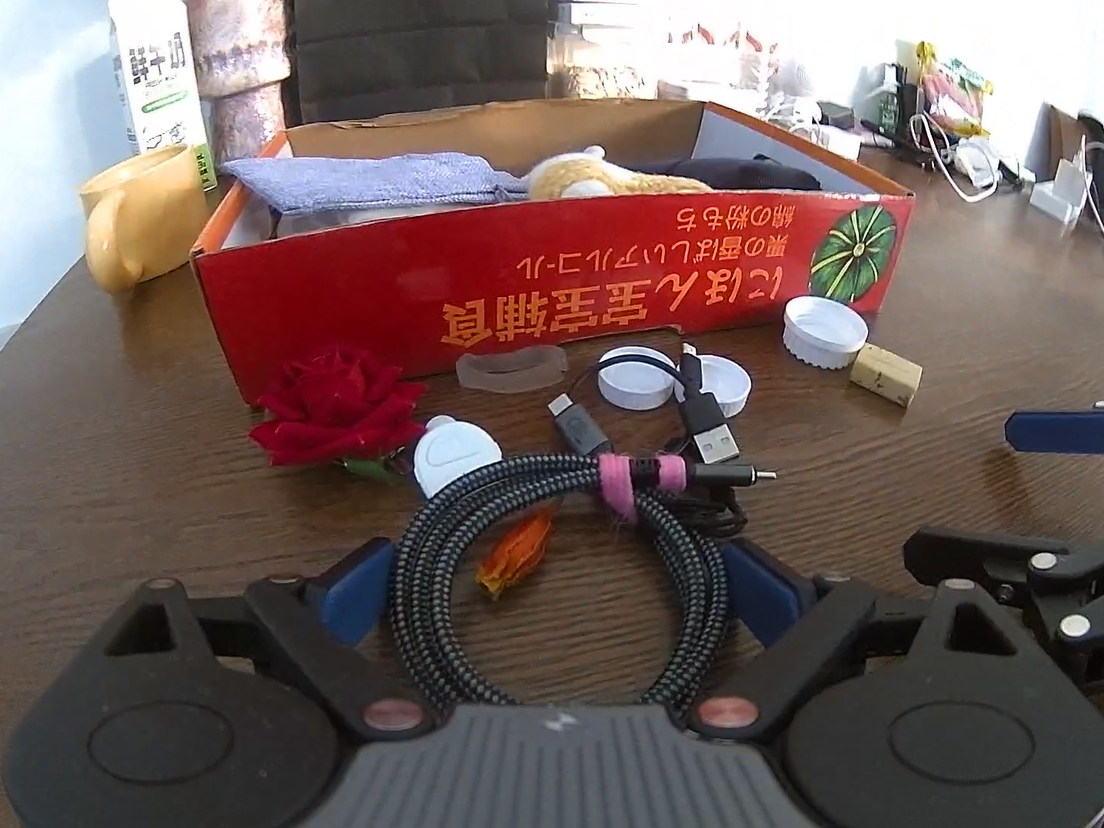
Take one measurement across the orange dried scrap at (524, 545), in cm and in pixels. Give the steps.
Physical size ~ 2.7 cm
Edges: (484, 586), (552, 518)
Size in the image = sqrt((552 - 484)**2 + (586 - 518)**2) = 96 px
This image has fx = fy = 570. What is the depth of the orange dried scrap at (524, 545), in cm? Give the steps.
Depth = focal length * physical size / size in the image = 570 * 2.7 / 96 = 16.0 cm
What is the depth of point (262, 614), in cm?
7.8
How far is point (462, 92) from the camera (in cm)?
50.9
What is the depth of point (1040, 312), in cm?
31.0
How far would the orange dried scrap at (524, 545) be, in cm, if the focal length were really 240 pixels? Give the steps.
Depth = focal length * physical size / size in the image = 240 * 2.7 / 96 = 6.8 cm
